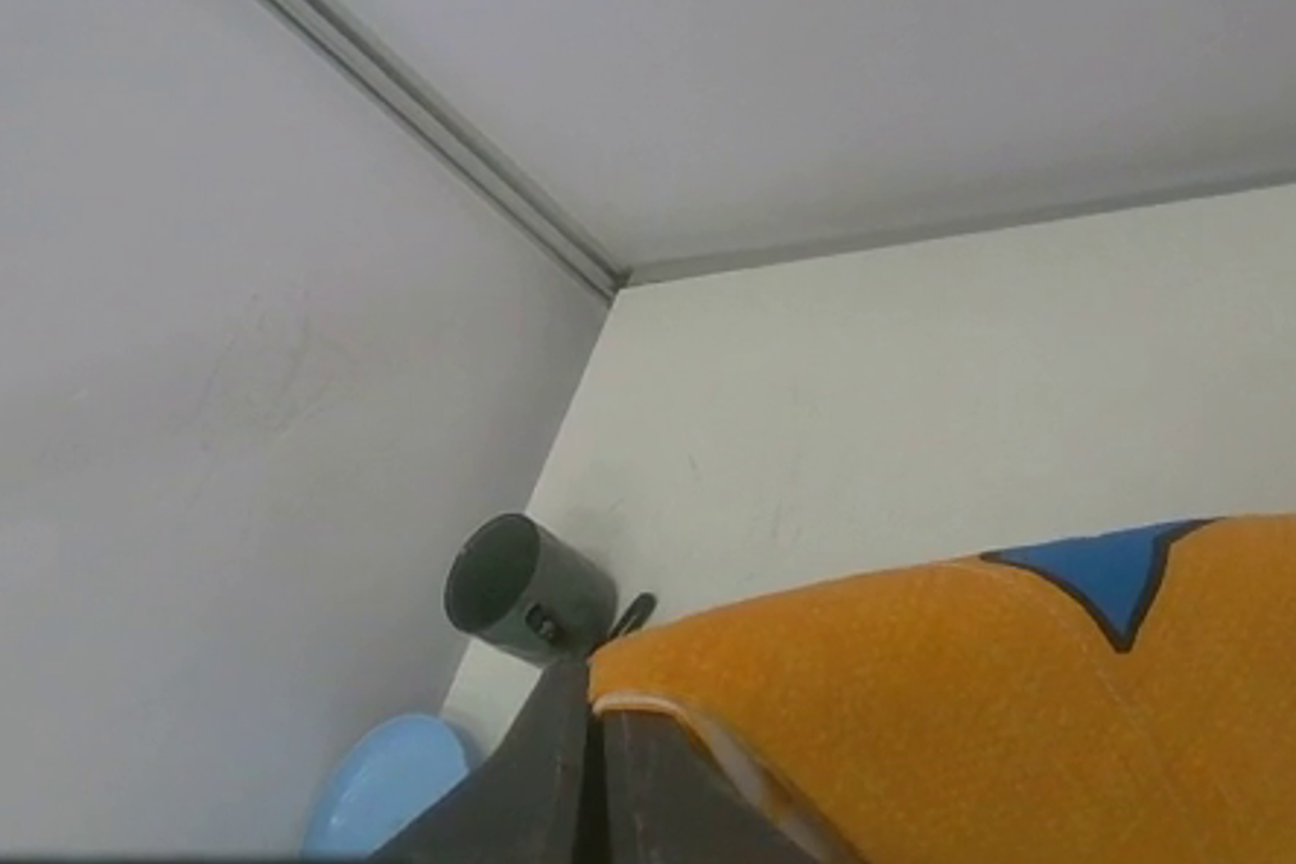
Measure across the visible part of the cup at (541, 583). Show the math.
True size: about 8.1 cm
Endpoints: (499, 647), (567, 545)
Size in pixels = sqrt((567 - 499)^2 + (647 - 545)^2) = 123 px
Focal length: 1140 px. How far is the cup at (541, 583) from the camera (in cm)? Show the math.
Depth = focal length * true size / size in pixels = 1140 * 8.1 / 123 = 75.1 cm
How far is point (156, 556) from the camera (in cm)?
79.8
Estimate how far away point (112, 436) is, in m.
0.770
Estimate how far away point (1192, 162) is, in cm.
64.4
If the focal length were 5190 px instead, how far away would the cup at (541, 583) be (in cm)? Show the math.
Depth = focal length * true size / size in pixels = 5190 * 8.1 / 123 = 341.8 cm
